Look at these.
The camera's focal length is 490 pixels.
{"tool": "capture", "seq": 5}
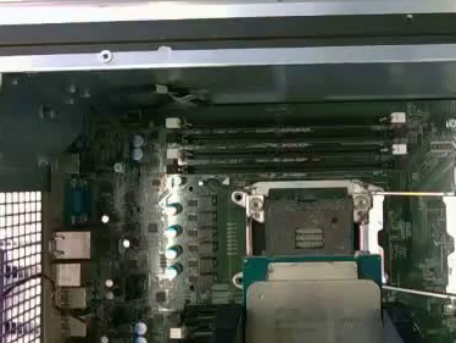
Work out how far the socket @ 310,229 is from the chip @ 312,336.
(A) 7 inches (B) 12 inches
A
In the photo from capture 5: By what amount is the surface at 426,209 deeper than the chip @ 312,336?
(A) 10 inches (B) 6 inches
B
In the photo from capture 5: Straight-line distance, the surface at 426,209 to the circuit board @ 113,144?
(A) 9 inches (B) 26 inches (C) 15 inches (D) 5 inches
A
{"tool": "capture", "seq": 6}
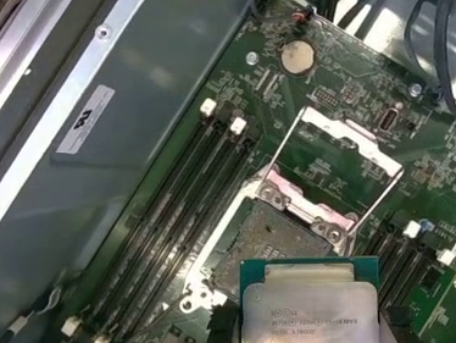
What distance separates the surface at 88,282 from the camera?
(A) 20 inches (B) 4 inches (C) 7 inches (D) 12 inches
D
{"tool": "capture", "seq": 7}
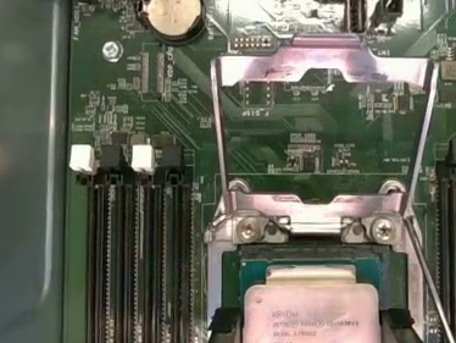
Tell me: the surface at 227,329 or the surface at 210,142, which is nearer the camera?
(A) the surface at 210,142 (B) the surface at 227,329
B
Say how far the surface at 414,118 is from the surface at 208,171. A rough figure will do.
3 inches
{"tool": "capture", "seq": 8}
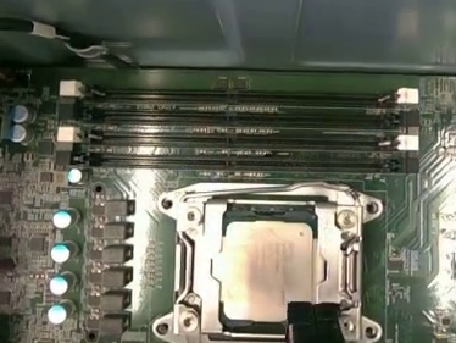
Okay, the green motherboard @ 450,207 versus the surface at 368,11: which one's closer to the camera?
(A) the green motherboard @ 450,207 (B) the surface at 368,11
B
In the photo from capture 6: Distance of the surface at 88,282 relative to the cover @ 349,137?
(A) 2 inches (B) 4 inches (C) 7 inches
C
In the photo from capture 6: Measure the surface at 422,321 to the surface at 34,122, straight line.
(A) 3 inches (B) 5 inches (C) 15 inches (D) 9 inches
D
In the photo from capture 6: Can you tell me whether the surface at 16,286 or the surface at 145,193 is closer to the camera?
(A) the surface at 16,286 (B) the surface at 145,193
A
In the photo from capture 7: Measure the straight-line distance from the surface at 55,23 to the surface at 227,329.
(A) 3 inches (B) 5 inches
B
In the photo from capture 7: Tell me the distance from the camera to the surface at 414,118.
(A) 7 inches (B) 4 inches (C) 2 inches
A
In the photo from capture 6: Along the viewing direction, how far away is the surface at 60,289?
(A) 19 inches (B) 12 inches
B
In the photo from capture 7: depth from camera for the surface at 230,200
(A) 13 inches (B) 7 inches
B
